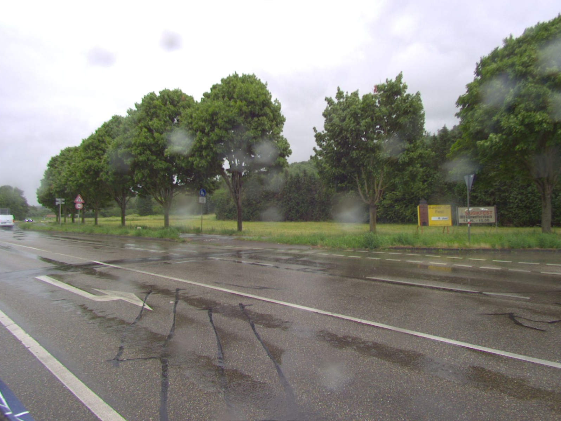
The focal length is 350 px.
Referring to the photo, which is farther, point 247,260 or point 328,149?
point 328,149

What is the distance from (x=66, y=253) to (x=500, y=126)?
2184cm

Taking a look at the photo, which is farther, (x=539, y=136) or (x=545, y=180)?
(x=545, y=180)

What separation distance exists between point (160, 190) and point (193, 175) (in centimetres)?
409

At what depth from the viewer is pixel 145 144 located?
88.2 feet

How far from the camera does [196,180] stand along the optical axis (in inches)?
1143

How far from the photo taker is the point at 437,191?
42.4 meters

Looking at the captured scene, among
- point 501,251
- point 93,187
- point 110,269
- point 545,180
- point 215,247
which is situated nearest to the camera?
point 110,269

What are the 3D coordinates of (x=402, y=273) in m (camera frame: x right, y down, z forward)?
(5.18, 2.58, 15.00)

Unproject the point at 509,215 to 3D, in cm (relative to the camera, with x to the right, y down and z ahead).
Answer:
(2363, 55, 3691)

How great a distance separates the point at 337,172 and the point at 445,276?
955cm

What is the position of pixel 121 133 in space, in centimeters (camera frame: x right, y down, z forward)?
(-1384, -652, 3008)

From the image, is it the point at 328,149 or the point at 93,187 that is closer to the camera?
the point at 328,149

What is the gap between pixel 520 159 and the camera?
23971 mm

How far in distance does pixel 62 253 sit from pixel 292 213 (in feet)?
153

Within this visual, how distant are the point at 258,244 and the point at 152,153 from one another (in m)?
14.7

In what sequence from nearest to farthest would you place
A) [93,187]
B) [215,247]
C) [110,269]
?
[110,269] < [215,247] < [93,187]

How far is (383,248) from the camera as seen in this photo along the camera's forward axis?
1510 cm

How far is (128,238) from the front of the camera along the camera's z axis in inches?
915

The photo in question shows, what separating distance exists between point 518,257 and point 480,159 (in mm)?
8693

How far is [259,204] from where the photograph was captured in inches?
2728

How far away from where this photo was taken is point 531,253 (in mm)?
14101

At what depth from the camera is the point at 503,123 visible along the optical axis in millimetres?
18907
